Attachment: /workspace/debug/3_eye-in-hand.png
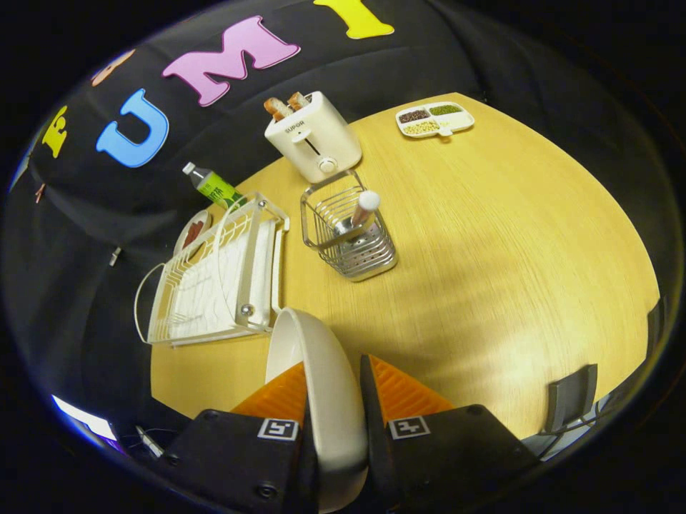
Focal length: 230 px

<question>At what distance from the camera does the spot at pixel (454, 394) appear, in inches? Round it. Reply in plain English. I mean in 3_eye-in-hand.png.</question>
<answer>I'd say 6 inches.</answer>
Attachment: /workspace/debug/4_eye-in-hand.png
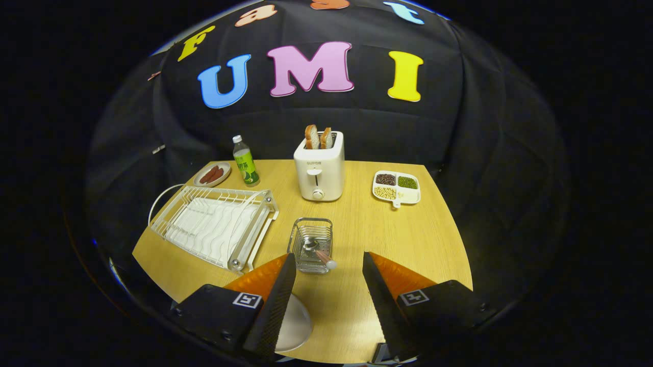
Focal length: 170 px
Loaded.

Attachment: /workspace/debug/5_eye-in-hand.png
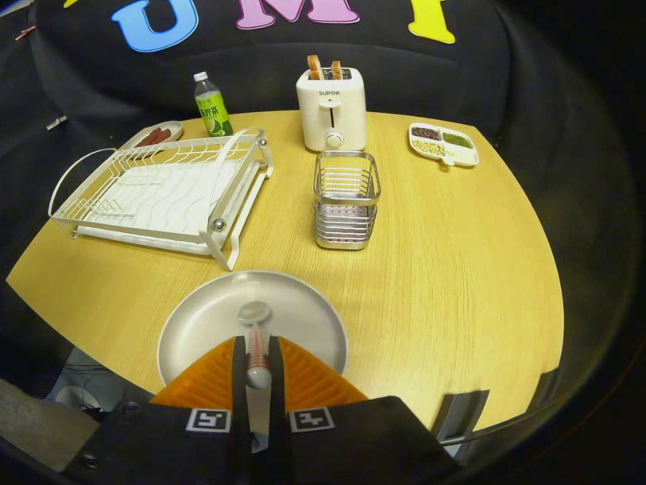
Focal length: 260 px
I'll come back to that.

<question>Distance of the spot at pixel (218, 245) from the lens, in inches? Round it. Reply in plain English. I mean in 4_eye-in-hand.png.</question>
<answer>It's roughly 13 inches from the lens.</answer>
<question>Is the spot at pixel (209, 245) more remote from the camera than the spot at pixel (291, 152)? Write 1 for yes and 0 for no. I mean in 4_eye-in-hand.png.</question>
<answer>0</answer>
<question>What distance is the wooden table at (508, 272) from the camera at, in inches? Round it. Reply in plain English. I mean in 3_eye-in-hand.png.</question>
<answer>Its depth is about 7 inches.</answer>
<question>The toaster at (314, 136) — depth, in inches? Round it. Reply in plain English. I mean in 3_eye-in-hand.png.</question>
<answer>13 inches from the camera.</answer>
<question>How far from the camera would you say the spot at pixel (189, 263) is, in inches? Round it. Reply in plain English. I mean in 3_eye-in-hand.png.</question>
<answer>Depth: 21 inches.</answer>
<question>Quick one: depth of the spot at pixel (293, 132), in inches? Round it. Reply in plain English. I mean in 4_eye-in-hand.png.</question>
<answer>Around 27 inches.</answer>
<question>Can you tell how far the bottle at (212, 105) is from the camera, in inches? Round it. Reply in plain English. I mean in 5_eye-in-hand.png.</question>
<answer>18 inches.</answer>
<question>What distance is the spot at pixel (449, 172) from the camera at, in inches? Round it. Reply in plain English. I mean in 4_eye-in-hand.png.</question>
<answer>Approximately 30 inches.</answer>
